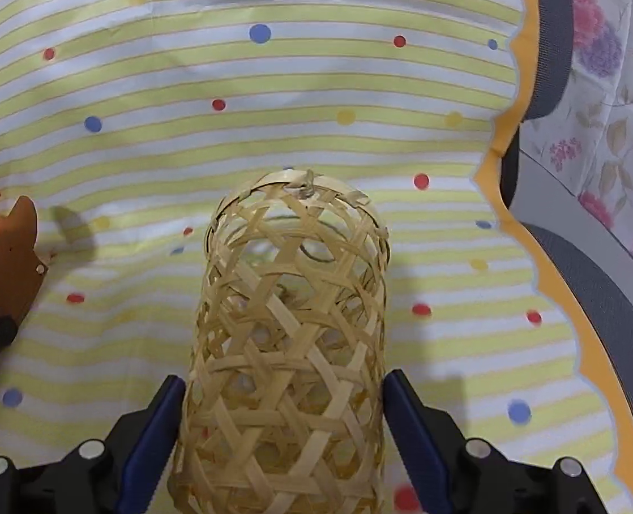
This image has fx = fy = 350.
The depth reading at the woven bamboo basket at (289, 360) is ten centimetres.
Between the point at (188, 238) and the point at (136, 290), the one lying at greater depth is the point at (188, 238).
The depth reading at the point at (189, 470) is eight centimetres.
